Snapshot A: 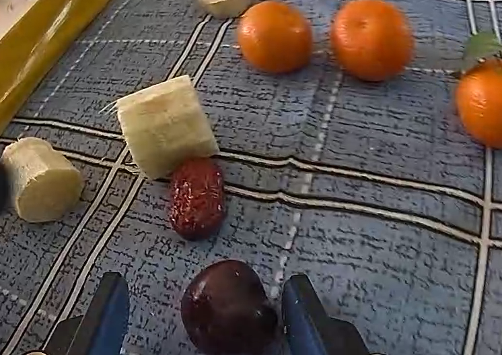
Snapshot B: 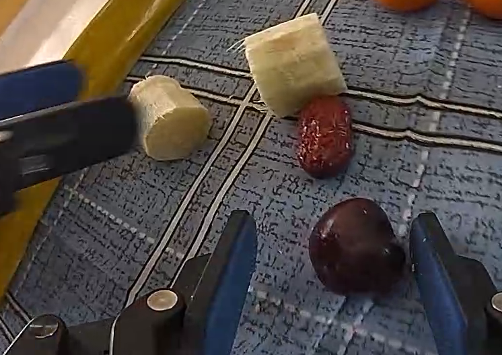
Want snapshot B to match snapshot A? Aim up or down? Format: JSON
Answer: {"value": "up"}
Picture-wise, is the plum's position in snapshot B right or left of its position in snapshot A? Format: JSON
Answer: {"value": "right"}
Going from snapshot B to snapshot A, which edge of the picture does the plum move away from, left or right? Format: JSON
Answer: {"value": "right"}
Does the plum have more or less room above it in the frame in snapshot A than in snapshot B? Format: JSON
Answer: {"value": "more"}
